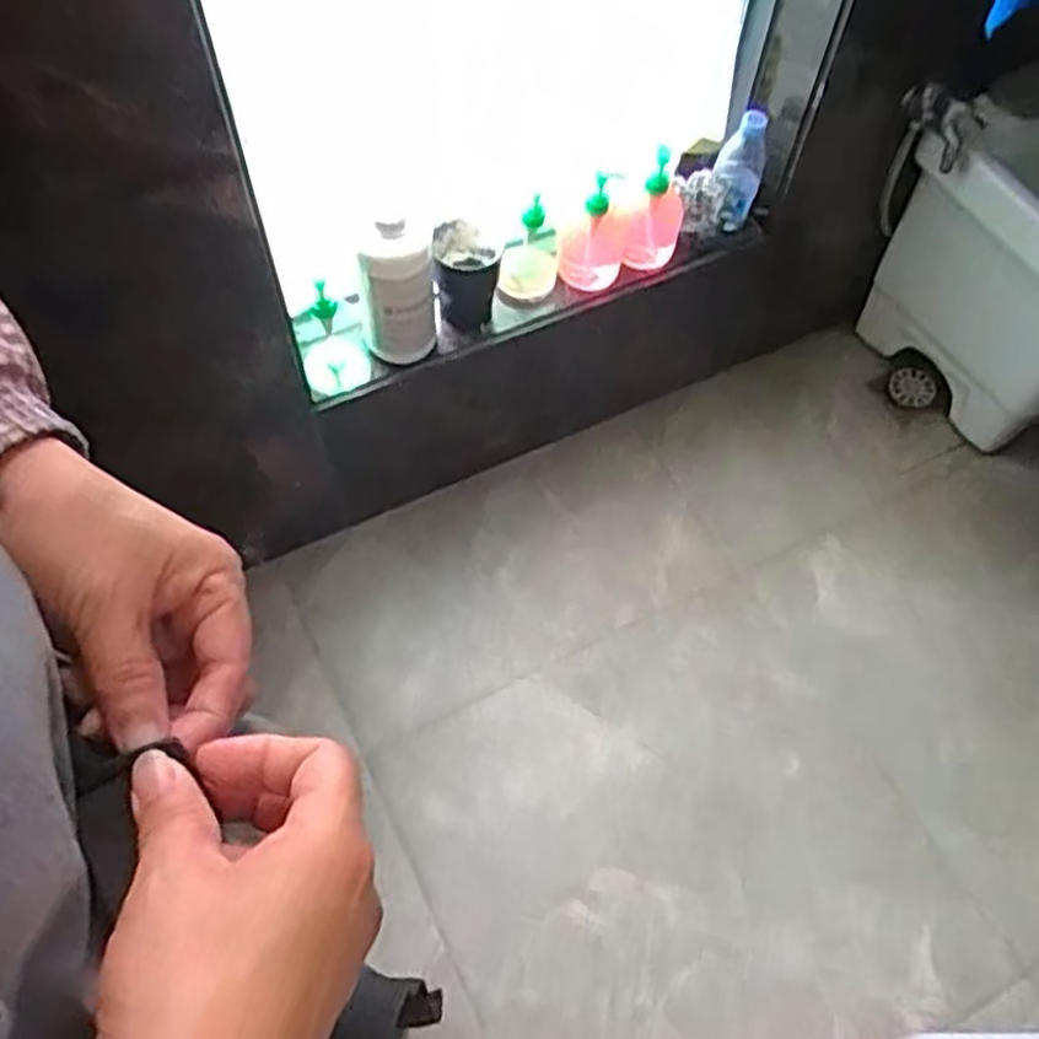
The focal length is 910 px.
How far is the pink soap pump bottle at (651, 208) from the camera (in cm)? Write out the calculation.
Edge pixels: (667, 145), (639, 271)
Real size ≈ 16.2 cm
Size in pixels = √((667 - 639)² + (271 - 145)²) = 129 px
Depth = focal length × real size / size in pixels = 910 × 16.2 / 129 = 114.3 cm
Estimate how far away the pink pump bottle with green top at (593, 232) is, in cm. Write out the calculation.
Edge pixels: (599, 171), (598, 293)
Real size ≈ 15.2 cm
Size in pixels = √((599 - 598)² + (293 - 171)²) = 122 px
Depth = focal length × real size / size in pixels = 910 × 15.2 / 122 = 113.4 cm
